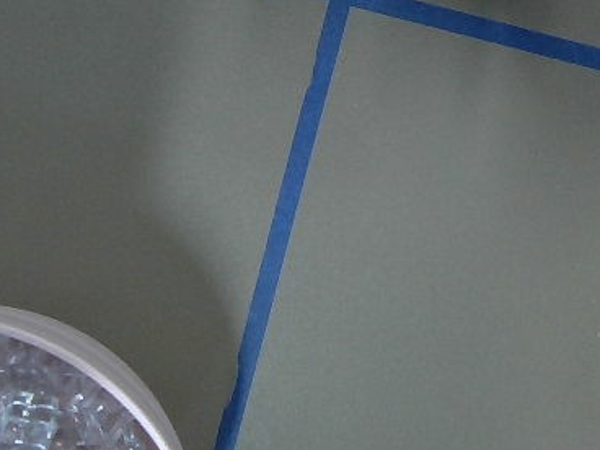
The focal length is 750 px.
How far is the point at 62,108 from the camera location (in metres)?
0.35

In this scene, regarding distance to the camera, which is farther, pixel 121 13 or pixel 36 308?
pixel 36 308

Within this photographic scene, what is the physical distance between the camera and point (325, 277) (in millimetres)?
367

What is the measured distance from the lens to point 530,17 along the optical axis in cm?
34.8

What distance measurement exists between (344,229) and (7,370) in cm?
16.4

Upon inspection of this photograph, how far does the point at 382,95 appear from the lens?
35.2 cm

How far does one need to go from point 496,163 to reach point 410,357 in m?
0.10

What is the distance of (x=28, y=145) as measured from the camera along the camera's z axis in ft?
1.14

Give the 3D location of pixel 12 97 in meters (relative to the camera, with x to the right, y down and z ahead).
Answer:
(-0.133, -0.059, 0.344)

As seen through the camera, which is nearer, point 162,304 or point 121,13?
point 121,13

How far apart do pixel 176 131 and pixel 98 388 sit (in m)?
0.12

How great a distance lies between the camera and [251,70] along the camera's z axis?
1.137ft

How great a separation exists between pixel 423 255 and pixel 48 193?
18.1 centimetres

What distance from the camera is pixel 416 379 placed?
0.38 metres

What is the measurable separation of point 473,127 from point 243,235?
121 mm

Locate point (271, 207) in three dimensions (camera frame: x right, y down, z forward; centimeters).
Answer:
(-1.4, -0.8, 35.9)

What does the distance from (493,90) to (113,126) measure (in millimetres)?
179

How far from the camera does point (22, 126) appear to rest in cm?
34.6

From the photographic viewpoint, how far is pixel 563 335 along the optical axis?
0.38 m

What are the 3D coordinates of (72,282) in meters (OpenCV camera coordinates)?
(-0.109, 0.028, 0.361)

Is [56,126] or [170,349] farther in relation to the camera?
[170,349]
